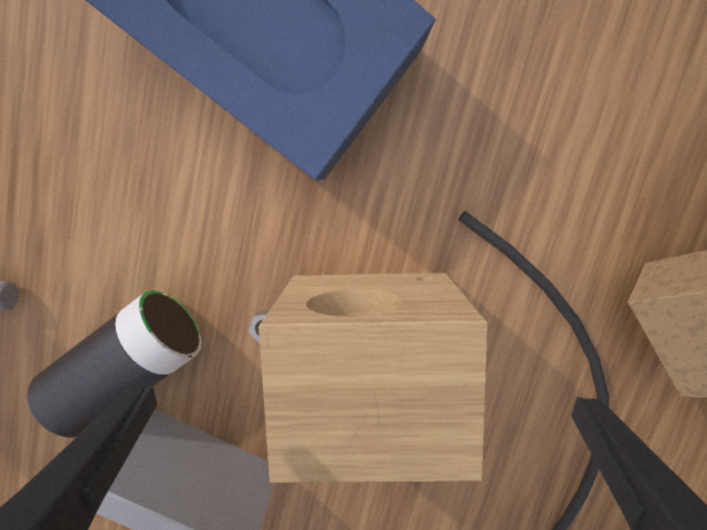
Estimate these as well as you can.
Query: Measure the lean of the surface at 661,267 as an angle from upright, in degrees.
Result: 0
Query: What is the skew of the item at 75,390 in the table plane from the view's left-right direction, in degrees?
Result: 36
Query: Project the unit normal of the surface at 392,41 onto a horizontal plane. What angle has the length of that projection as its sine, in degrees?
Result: 0
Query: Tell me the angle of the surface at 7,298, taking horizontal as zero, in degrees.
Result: 90
